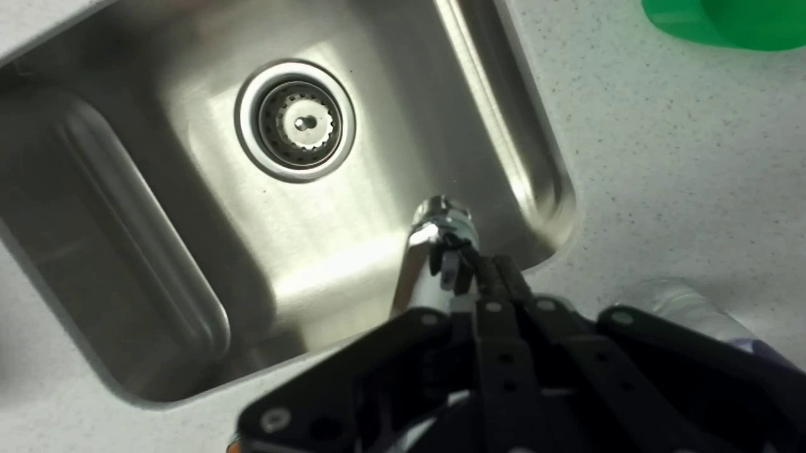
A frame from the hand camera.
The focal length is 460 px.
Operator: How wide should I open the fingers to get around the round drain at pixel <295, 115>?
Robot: about 11.7 cm
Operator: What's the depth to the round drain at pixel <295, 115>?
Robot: about 46.3 cm
